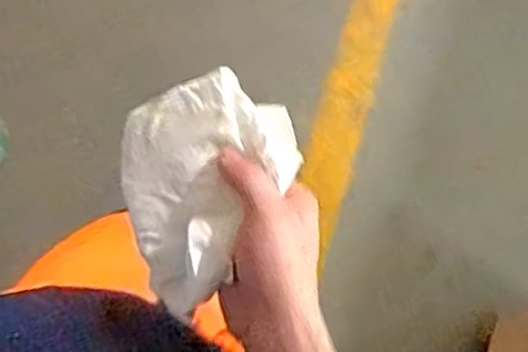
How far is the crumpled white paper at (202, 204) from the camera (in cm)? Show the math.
Endpoints: (285, 106), (160, 300)
Physical size ≈ 14.4 cm
Apparent size = √((285 - 160)² + (300 - 106)²) = 231 px
Focal length ≈ 660 px
Distance = focal length · physical size / apparent size = 660 · 14.4 / 231 = 41.1 cm
